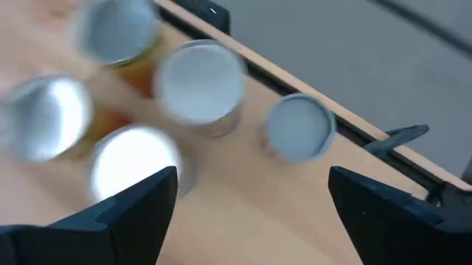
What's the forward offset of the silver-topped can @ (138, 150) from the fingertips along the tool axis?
Approximately 6.8 centimetres.

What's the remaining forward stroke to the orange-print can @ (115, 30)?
About 11.7 centimetres.

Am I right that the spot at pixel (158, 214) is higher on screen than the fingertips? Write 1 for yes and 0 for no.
0.

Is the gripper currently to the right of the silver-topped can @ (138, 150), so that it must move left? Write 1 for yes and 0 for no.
1

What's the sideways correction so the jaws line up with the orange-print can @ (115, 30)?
10.8 centimetres left or so.

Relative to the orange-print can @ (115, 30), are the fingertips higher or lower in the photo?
The fingertips are lower in the photo.

